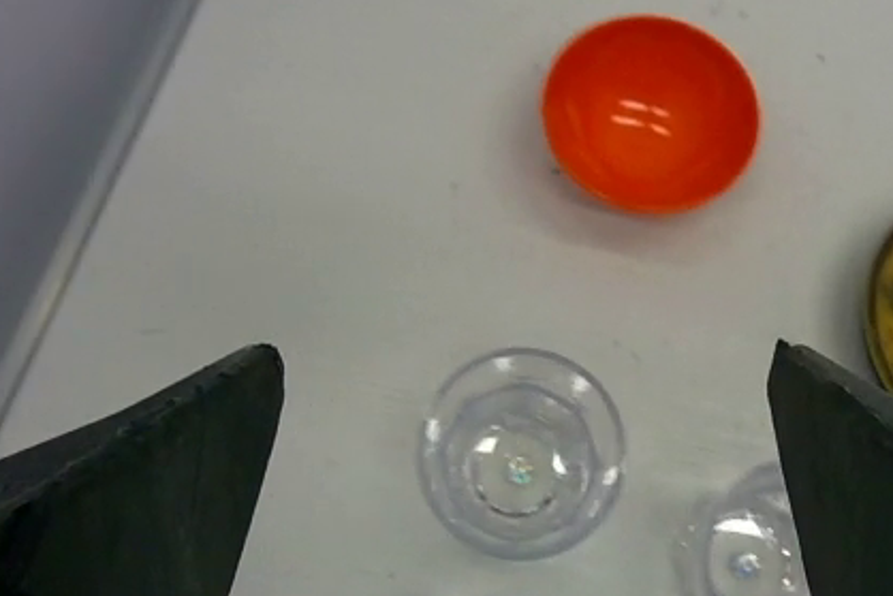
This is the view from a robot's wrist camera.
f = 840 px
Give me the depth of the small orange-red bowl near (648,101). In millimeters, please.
451 mm

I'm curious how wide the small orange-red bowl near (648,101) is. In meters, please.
0.112 m

